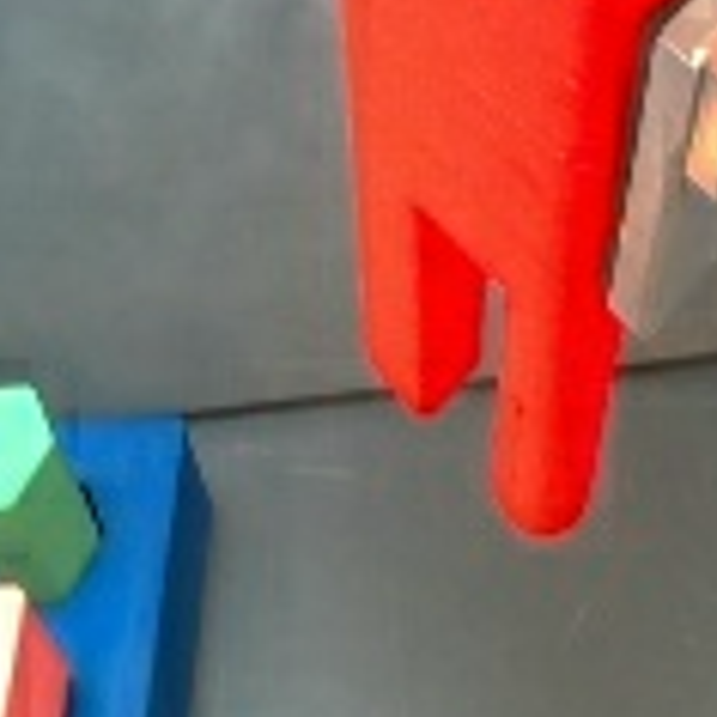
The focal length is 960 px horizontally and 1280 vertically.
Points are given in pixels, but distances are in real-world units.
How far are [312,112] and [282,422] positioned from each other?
108mm

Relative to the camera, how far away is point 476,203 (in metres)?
0.139

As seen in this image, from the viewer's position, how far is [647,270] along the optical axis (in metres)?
0.123

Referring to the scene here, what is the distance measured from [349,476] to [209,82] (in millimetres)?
145

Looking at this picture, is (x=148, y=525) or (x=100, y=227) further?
(x=100, y=227)

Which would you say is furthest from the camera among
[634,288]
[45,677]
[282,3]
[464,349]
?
[282,3]

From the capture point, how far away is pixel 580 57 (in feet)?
0.362

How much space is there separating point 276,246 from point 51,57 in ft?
0.378

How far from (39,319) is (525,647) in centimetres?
24.2

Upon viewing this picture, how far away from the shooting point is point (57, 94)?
1.410 feet

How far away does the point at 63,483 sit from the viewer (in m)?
0.343

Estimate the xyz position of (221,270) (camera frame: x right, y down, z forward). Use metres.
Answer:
(-0.061, -0.030, 0.437)

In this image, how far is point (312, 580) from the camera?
408mm

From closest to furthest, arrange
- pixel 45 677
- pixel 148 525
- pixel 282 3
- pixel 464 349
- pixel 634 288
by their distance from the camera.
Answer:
pixel 634 288
pixel 464 349
pixel 45 677
pixel 148 525
pixel 282 3

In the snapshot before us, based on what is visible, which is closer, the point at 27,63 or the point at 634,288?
the point at 634,288

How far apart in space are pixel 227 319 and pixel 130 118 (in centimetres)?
7.9

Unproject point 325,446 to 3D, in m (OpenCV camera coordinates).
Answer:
(-0.014, 0.030, 0.439)

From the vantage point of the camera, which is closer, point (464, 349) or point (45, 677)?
point (464, 349)

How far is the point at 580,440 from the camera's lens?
16.0cm

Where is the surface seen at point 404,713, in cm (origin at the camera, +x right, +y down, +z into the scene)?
(1.9, 10.4, 37.6)

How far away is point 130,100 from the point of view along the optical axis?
1.405 ft

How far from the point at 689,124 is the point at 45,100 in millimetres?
376

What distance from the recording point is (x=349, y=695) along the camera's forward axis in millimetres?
382
